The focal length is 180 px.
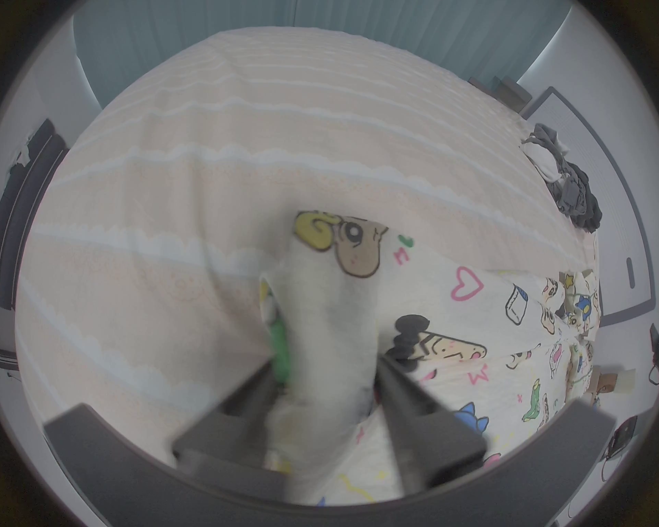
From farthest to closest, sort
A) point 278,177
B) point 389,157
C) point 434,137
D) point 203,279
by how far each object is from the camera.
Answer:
point 434,137, point 389,157, point 278,177, point 203,279

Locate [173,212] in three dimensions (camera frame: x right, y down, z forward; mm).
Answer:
(-96, -31, 86)

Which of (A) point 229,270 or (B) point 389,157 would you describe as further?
(B) point 389,157

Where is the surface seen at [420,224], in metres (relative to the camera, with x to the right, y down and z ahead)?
(0.063, -0.027, 0.114)

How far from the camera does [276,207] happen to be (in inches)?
3.85

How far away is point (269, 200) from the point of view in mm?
98

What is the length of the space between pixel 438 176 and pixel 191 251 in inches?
7.74

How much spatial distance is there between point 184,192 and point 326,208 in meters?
0.094

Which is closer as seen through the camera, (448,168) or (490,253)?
(490,253)

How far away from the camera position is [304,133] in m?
0.123

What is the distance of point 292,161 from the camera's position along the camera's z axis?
111 millimetres

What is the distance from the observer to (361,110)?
15.2cm

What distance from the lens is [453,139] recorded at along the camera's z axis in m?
0.177

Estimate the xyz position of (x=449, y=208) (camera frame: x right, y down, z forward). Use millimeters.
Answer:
(100, -46, 128)

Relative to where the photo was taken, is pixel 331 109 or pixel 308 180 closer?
pixel 308 180

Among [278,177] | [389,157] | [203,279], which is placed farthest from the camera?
[389,157]

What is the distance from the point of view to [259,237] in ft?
0.297

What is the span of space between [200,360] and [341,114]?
0.219m

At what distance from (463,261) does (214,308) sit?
16.1 centimetres

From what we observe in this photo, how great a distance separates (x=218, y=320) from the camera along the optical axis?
0.075 m

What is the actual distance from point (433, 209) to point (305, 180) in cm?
9.8

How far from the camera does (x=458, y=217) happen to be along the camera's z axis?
4.99 inches

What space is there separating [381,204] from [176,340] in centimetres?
14.2
